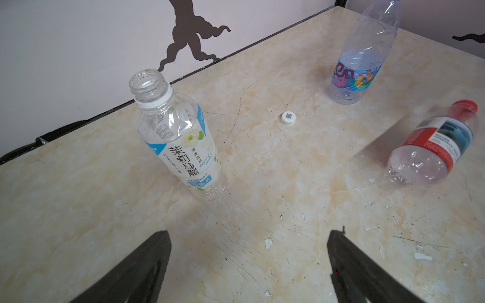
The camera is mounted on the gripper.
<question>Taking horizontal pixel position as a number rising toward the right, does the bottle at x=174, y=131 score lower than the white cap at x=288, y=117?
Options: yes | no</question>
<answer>yes</answer>
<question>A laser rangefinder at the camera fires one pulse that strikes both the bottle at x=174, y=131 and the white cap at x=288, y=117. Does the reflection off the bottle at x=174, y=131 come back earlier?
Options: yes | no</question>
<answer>yes</answer>
